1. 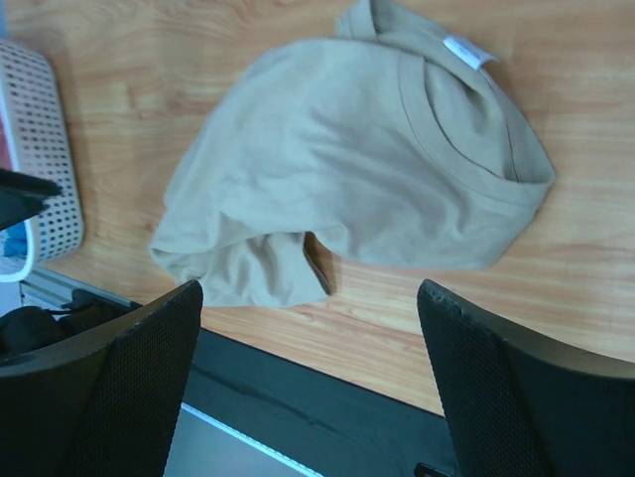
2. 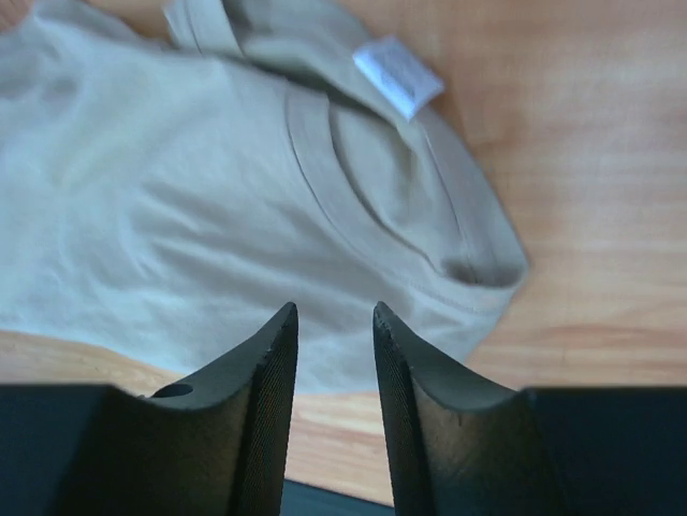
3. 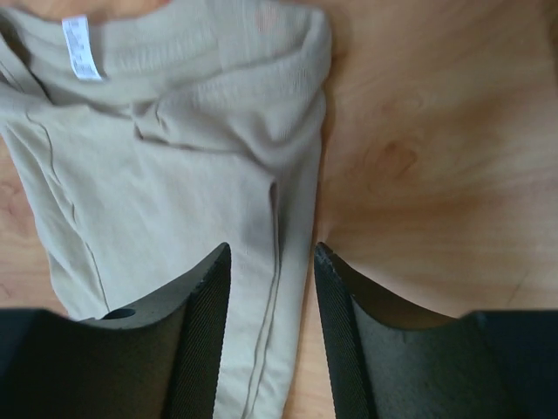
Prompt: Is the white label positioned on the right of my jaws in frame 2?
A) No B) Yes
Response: B) Yes

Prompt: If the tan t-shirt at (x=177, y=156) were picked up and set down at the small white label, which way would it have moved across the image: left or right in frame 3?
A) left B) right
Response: A) left

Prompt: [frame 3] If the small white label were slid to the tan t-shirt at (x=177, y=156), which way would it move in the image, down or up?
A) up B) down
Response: B) down

